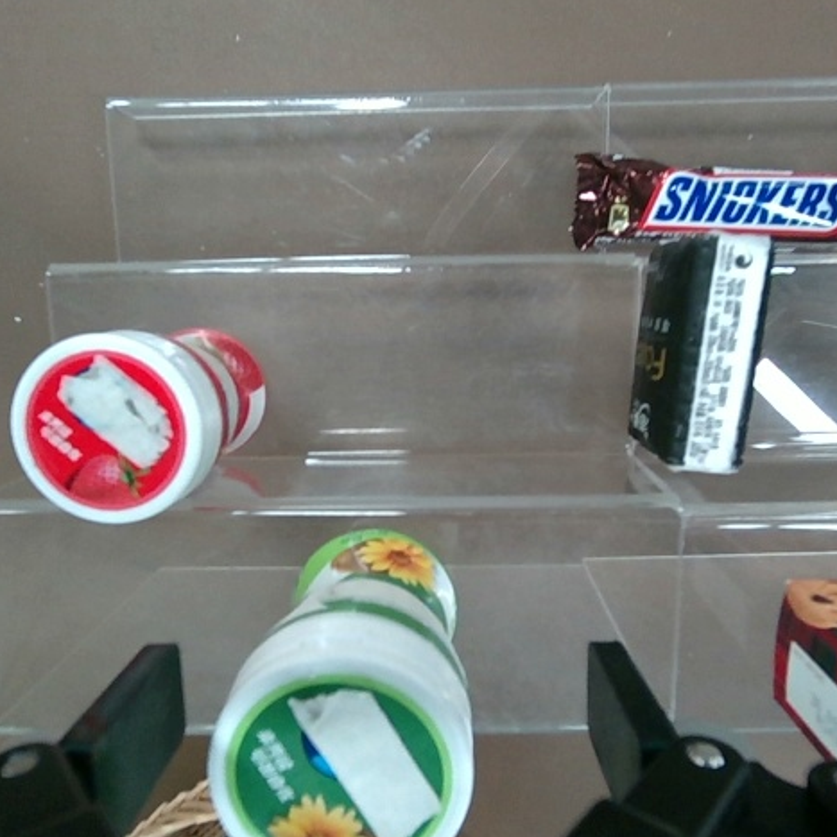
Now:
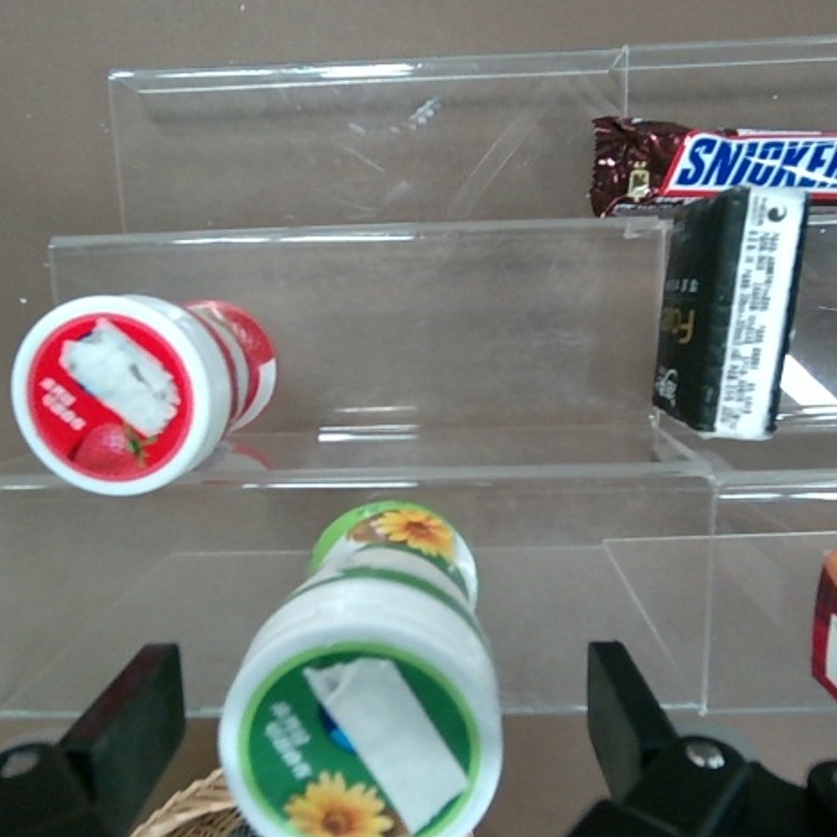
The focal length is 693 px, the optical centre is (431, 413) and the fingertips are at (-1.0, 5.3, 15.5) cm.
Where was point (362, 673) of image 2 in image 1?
[343, 703]
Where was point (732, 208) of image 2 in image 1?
[701, 255]
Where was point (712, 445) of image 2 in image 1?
[682, 477]
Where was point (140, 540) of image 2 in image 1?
[132, 560]
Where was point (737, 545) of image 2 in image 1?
[706, 568]
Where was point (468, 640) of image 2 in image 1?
[443, 672]
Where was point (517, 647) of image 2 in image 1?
[494, 669]
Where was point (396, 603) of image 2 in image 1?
[376, 637]
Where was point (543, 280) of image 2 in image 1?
[525, 312]
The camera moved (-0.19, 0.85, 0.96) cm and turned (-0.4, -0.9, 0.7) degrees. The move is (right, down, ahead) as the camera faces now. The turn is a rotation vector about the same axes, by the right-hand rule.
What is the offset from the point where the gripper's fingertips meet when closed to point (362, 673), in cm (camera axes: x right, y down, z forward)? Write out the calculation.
Match in image 1: (343, 703)
Lens distortion: small
With the camera's turn undone = (343, 703) rotated by (0.4, 0.9, -0.7) degrees = (358, 698)
Parallax in y = 698 - 673 = 25 px
Pixels from centre = 698 - 413 = 285 px
Depth = (focal length * move down - pixels from centre * move ahead) / parallax = (693 * 0.85 - 285 * 0.96) / 25 = (589.05 - 273.6) / 25 = 315.45 / 25 = 12.6 cm
Right of the camera = (x - centre x) * depth / focal length = (362 - 431) * 12.6 / 693 = -1.3 cm
Down from the camera = (y - centre y) * depth / focal length = (673 - 413) * 12.6 / 693 = 4.7 cm
From the fingertips = (right, down, depth) - fingertips = (-1.3, 4.7, 12.6) - (-1.0, 5.3, 15.5) = (-0.3, -0.6, -2.9) cm
Between the fingers? maybe
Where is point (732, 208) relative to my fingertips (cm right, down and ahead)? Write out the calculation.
Match in image 1: (701, 255)
Lens distortion: small
With the camera's turn undone = (701, 255) rotated by (0.4, 0.9, -0.7) degrees = (712, 246)
Parallax in y = 246 - 208 = 38 px
Pixels from centre = 246 - 413 = -167 px
Depth = (focal length * move down - pixels from centre * move ahead) / parallax = (693 * 0.85 - (-167) * 0.96) / 38 = (589.05 - (-160.32)) / 38 = 749.37 / 38 = 19.7 cm
Right of the camera = (x - centre x) * depth / focal length = (732 - 431) * 19.7 / 693 = 8.6 cm
Down from the camera = (y - centre y) * depth / focal length = (208 - 413) * 19.7 / 693 = -5.8 cm
From the fingertips = (right, down, depth) - fingertips = (8.6, -5.8, 19.7) - (-1.0, 5.3, 15.5) = (9.6, -11.1, 4.2) cm
Between the fingers? no
